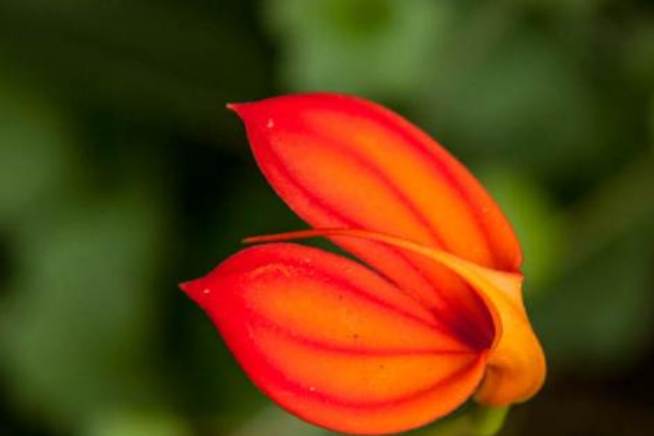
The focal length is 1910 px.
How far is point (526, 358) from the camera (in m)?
0.19
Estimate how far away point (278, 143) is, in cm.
19.3
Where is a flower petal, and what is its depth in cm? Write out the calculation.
Pixel: (338, 340)
Endpoints: (188, 282), (465, 399)
Apparent size = √((465 − 188)² + (399 − 282)²) = 301 px
Physical size ≈ 3.0 cm
Depth = focal length × physical size ÷ apparent size = 1910 × 3.0 ÷ 301 = 19.0 cm
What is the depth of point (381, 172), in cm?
19.4
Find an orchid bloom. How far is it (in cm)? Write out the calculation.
Pixel: (386, 297)
Endpoints: (267, 100), (453, 408)
Apparent size = √((453 − 267)² + (408 − 100)²) = 360 px
Physical size ≈ 3.6 cm
Depth = focal length × physical size ÷ apparent size = 1910 × 3.6 ÷ 360 = 19.1 cm
